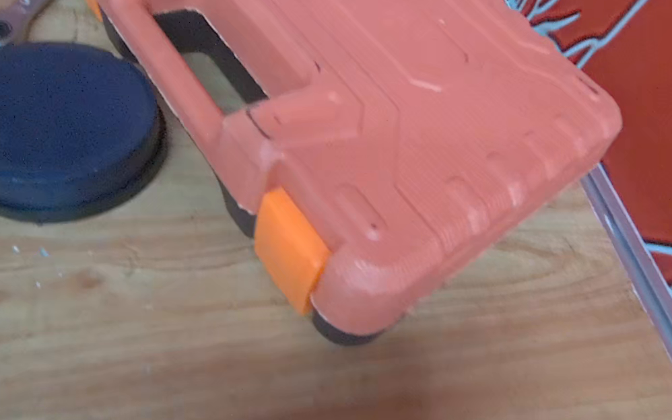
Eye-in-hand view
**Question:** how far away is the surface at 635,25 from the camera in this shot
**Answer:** 0.315m.

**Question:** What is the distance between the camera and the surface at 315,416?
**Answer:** 0.169m.

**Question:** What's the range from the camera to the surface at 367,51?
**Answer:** 0.204m.

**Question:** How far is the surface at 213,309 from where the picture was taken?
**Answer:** 0.185m.

